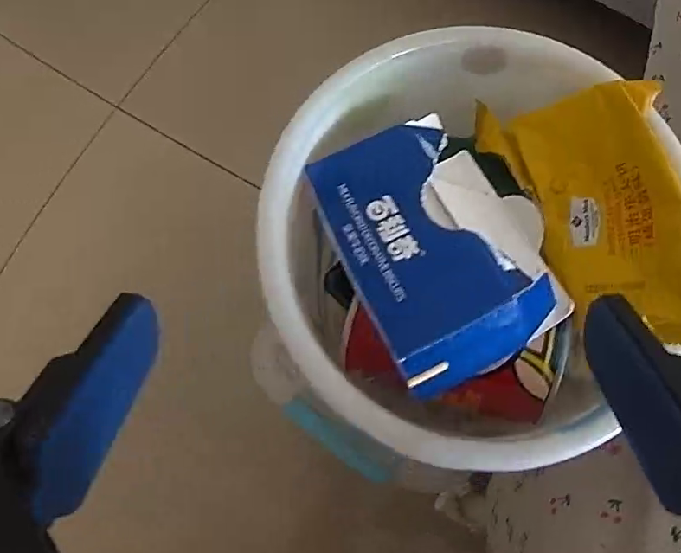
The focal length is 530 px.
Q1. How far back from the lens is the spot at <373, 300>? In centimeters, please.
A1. Depth: 18.8 centimeters.

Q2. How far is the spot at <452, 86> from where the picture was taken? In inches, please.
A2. Its depth is about 9.5 inches.

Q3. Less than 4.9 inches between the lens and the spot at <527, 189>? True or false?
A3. false

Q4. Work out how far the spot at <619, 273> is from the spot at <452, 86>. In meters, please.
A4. Straight line: 0.120 meters.

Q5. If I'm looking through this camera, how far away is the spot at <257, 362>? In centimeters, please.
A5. The spot at <257, 362> sits about 36.5 centimeters away.

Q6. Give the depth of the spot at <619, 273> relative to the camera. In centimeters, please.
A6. Roughly 19.0 centimeters from the viewpoint.

